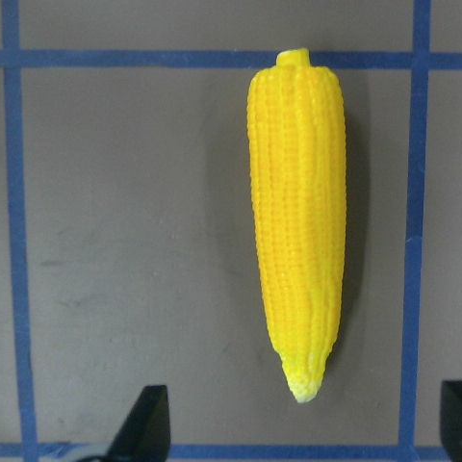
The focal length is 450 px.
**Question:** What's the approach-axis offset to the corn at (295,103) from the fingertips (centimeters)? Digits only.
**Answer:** 6.4

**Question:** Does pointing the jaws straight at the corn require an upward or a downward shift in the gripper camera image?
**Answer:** up

